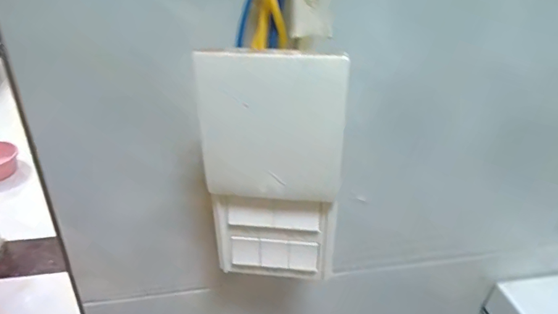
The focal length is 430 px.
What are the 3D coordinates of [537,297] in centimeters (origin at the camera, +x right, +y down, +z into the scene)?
(28.8, 15.7, 48.2)

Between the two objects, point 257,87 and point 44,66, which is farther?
point 44,66

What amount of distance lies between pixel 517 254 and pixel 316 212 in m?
0.326

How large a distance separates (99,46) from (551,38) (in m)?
0.367

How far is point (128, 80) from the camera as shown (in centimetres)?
38.3

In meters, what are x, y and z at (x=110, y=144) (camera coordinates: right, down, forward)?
(-0.162, -0.012, 0.409)

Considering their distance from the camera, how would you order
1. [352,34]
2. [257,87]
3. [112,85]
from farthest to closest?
[112,85] → [352,34] → [257,87]

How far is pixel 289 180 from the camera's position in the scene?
0.895 ft

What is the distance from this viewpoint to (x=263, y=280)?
538mm

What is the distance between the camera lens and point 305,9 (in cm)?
22.8

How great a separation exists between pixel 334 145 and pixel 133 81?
0.220m

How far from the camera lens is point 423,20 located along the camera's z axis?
31.2 cm

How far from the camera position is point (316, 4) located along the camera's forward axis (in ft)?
0.752

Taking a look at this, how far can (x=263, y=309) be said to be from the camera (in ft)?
1.768

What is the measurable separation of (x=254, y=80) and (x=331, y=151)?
0.064m

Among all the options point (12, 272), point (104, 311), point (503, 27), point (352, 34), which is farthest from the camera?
point (12, 272)

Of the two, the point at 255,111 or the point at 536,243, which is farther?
the point at 536,243

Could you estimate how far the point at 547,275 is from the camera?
514mm

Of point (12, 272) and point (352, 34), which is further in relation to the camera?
point (12, 272)

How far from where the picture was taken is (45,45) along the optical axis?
0.293m

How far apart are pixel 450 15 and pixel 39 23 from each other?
0.286m

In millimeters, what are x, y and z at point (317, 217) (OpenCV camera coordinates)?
(26, 41, 295)

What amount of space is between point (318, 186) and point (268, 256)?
8.3 centimetres
